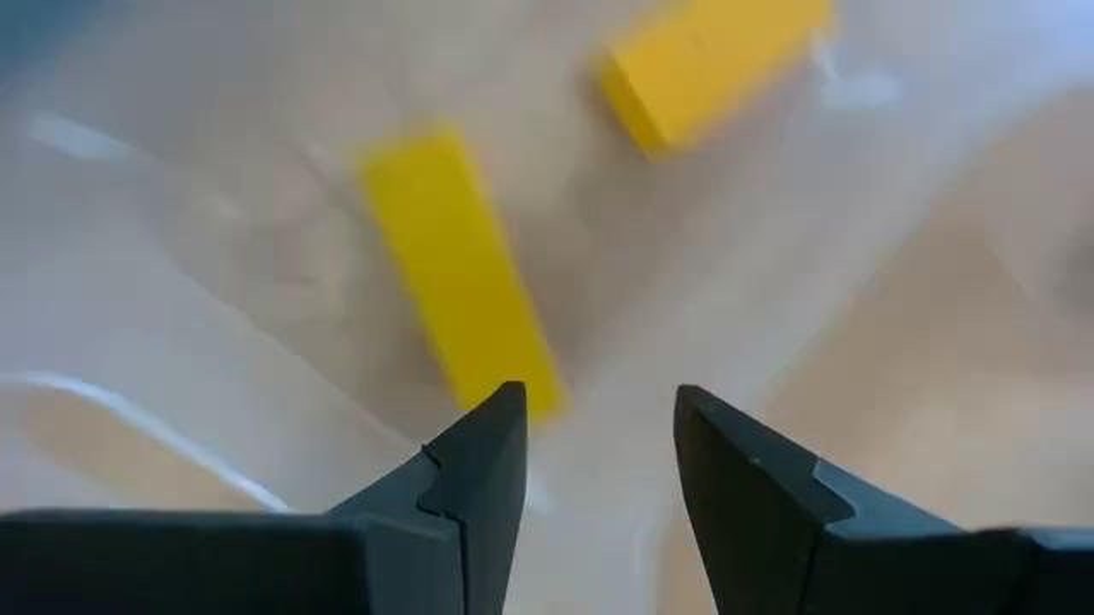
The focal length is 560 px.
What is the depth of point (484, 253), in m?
0.13
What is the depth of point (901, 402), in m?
0.19
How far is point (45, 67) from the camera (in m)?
0.12
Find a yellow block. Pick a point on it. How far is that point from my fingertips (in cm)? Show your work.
Where the fingertips would meet: at (603, 409), depth ~ 11.0 cm
Yellow block: at (419, 180), depth ~ 13.0 cm
Forward = object depth - fingertip depth = 13.0 - 11.0 = 2.0 cm
Right of the fingertips ~ -4.1 cm
Down from the fingertips ~ -5.0 cm
Distance = sqrt(forward**2 + right**2 + down**2) = sqrt(2.0**2 + (-4.1)**2 + (-5.0)**2) = 6.8 cm
